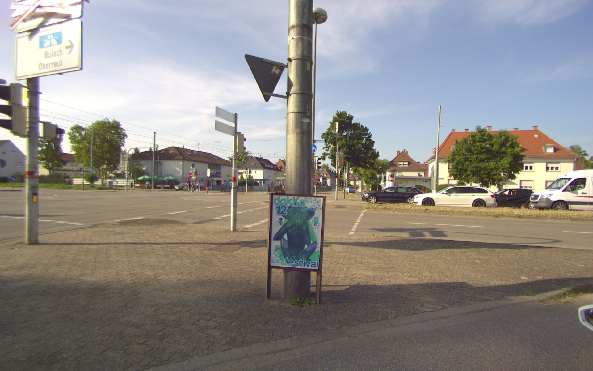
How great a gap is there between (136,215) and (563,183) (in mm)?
22821

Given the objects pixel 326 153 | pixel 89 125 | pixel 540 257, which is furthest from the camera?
pixel 89 125

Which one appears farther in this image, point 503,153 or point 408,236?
point 503,153

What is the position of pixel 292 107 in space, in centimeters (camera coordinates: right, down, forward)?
(-8, -95, 371)

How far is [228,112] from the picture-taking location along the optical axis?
346 inches

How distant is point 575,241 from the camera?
846 cm

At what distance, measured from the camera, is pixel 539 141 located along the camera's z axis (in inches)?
2004

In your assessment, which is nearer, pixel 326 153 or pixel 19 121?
pixel 19 121

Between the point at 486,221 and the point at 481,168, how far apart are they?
3117 centimetres

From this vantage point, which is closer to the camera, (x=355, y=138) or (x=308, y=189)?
(x=308, y=189)

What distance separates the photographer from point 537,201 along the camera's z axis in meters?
18.6

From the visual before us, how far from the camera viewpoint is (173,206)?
1533cm

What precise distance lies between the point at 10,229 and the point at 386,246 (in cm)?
957

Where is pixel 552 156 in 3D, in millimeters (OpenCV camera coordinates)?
(40249, -4802, 48173)

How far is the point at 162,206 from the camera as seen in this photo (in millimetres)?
15196

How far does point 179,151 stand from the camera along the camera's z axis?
72.9m

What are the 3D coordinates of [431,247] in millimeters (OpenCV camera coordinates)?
(2937, 1273, 6761)

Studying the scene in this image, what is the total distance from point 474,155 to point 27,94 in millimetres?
43496

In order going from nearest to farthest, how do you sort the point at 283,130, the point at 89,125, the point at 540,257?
the point at 283,130 < the point at 540,257 < the point at 89,125

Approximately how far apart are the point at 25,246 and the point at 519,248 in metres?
10.5

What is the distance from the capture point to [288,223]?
3691mm

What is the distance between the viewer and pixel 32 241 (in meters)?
6.36

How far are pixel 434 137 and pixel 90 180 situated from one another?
58.5 m
